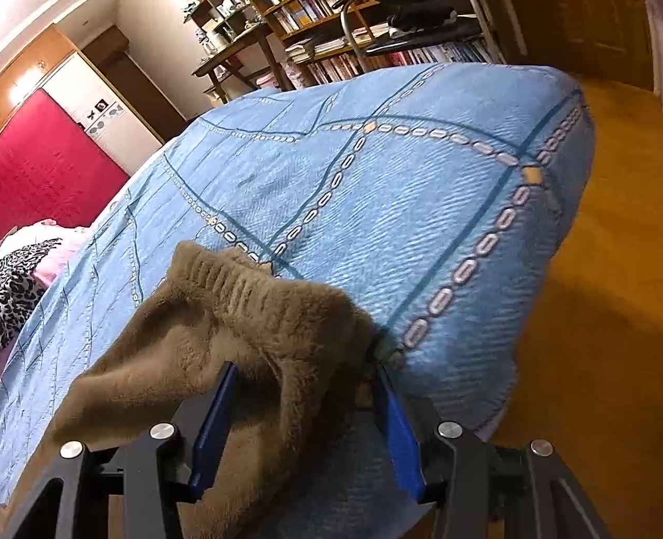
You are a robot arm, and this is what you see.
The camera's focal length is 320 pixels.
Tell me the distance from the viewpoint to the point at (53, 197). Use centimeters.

approx. 245.1 cm

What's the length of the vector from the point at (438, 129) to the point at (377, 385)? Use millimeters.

approx. 161 mm

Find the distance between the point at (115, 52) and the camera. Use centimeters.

approx. 376.3 cm

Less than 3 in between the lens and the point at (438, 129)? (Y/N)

N

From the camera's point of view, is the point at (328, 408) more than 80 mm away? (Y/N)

Y

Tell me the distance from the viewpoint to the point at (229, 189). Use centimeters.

approx. 36.3 cm

